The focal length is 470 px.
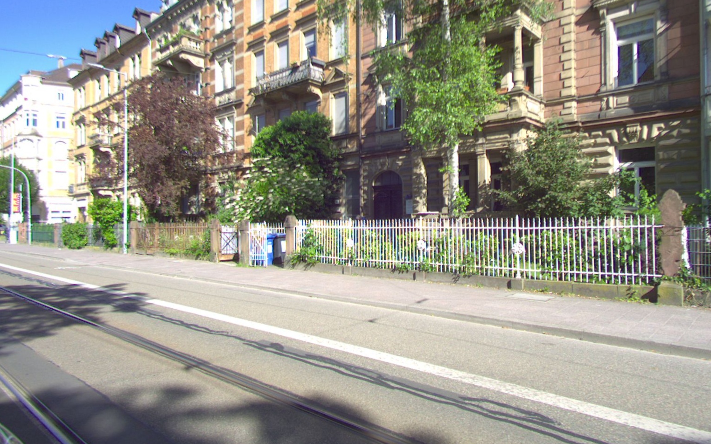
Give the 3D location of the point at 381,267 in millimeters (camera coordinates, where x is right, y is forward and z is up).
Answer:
(684, 11975, -1148)

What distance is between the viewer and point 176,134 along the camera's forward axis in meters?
21.1

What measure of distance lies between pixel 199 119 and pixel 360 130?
27.2ft

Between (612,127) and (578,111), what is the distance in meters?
1.17

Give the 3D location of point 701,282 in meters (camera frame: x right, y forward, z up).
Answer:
(5.66, 7.34, -0.96)

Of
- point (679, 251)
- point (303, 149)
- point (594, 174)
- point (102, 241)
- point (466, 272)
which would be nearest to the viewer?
point (679, 251)

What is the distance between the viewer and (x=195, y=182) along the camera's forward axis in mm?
30878

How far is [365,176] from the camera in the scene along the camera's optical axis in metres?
20.4

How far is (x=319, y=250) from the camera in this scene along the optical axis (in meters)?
13.8

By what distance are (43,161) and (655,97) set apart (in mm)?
69615

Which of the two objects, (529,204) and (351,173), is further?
(351,173)

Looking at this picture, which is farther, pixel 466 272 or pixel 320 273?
pixel 320 273

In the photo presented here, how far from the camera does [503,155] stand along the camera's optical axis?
47.5ft

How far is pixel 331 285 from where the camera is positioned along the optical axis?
10.6 meters

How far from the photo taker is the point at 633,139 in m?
13.1

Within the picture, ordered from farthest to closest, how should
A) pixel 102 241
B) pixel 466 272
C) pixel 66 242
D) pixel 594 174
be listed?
pixel 66 242, pixel 102 241, pixel 594 174, pixel 466 272

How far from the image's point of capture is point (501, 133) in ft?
45.7

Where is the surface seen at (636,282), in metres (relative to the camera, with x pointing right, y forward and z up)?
(4.92, 7.92, -1.03)

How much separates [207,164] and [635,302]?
88.0 ft

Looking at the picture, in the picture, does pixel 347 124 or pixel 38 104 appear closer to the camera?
pixel 347 124

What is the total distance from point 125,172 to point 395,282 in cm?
1780

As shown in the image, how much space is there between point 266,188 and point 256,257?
3718mm

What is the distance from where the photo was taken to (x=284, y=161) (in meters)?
19.4
